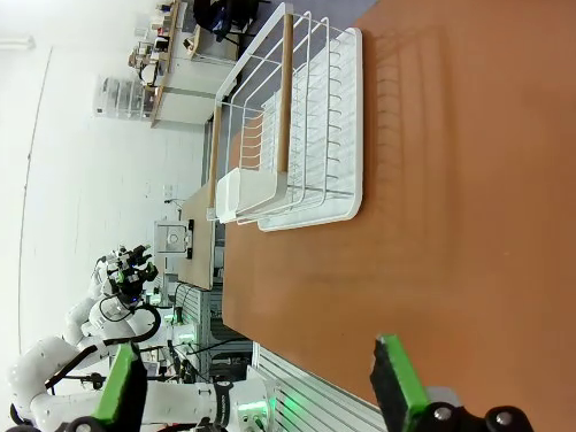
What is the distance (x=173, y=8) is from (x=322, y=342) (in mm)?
4693

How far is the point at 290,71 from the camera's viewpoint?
0.568 metres

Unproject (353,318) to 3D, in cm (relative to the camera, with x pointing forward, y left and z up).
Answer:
(60.7, -9.9, -15.3)

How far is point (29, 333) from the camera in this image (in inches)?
171.36

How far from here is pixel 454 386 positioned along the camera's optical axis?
0.403 metres

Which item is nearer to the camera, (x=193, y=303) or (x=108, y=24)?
(x=193, y=303)

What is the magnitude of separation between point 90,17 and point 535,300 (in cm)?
574.7

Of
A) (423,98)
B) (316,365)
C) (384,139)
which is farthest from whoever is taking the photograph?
(316,365)

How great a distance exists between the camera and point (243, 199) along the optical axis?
2.233 feet

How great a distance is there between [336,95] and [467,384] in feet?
1.621

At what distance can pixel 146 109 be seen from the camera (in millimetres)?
5171

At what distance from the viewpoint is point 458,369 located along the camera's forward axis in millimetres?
403

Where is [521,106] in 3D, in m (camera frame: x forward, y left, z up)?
(0.360, -0.231, 0.112)

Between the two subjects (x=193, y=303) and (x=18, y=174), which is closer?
(x=193, y=303)

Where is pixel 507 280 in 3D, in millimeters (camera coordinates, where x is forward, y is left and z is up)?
(362, -213, -59)

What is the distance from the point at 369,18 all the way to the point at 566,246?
48.7 centimetres

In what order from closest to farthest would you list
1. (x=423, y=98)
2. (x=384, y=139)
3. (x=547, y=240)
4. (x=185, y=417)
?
(x=547, y=240)
(x=423, y=98)
(x=384, y=139)
(x=185, y=417)

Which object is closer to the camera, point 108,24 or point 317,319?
point 317,319

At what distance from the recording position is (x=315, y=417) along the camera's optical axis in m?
0.826

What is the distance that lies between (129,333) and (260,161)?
27.11 inches

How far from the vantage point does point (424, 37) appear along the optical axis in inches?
19.74

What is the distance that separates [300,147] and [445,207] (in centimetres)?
44.6

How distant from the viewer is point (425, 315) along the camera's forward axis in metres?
0.465
